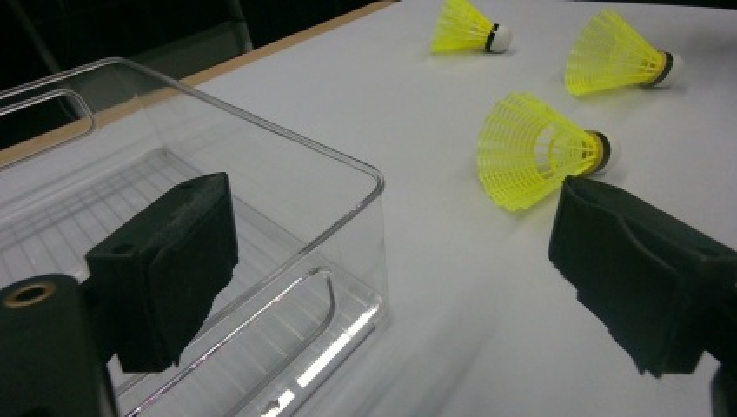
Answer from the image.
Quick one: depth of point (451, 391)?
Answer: About 5.9 in
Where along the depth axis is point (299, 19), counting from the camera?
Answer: About 70.5 in
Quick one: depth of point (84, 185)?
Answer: About 11.3 in
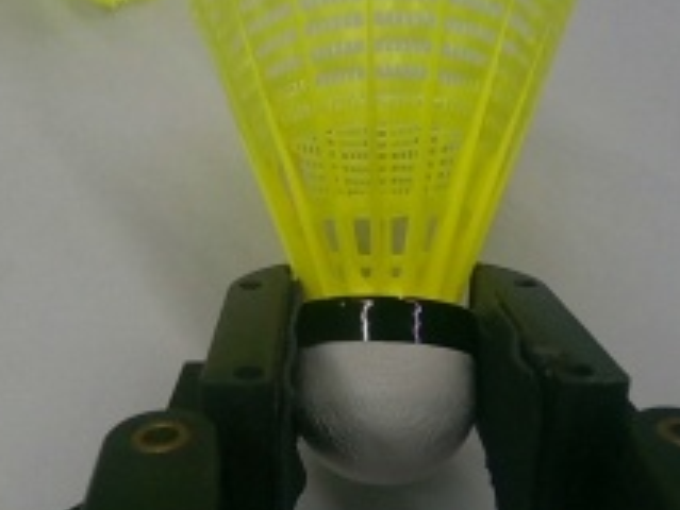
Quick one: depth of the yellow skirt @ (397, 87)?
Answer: About 3.0 in
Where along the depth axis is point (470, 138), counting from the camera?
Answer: About 3.0 in
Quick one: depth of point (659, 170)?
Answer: About 5.9 in
